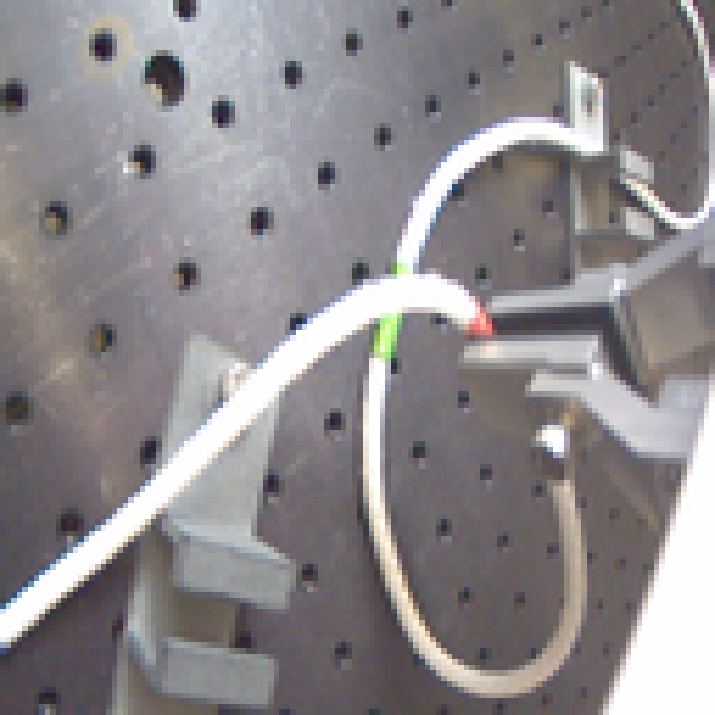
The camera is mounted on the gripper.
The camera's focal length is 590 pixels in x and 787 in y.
From the camera's point of view, which is nearer: the point at [371, 354] or the point at [25, 522]?
1) the point at [25, 522] 2) the point at [371, 354]
1)
The point at [248, 544] to the point at [561, 164], how far?
1) 336 millimeters 2) 183 millimeters
2)
Okay, how far behind the point at [203, 622] does the point at [326, 578] sit?
1) 5 millimeters 2) 27 millimeters 3) 8 millimeters 4) 15 millimeters
2)
